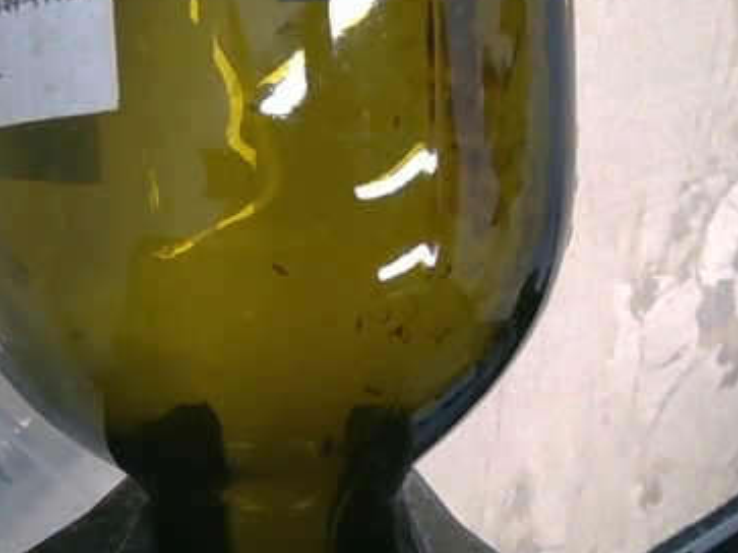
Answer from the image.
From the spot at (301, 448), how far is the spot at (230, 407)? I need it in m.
Straight line: 0.010 metres.
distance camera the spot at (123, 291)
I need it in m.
It's 0.079 metres away.
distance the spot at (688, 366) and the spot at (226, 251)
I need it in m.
Estimated: 0.299 metres.
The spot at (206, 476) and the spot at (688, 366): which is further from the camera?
The farther one is the spot at (688, 366).
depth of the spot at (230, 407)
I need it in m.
Roughly 0.083 metres from the viewpoint.
